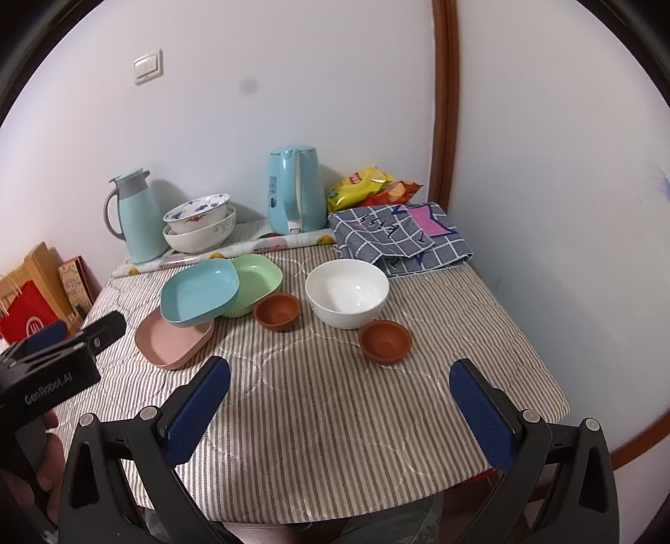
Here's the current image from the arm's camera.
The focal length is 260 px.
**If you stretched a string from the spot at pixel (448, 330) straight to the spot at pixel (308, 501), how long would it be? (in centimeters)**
roughly 31.1 centimeters

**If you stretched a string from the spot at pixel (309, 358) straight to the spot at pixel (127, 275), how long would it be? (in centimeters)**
roughly 54.2 centimeters

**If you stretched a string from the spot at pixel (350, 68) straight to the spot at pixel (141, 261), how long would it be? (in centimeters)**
roughly 74.5 centimeters

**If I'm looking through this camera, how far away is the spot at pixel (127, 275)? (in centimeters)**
roughly 49.8 centimeters

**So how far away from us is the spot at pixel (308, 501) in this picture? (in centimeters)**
roughly 19.7 centimeters

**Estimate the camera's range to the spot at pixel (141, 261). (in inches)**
roughly 20.9 inches

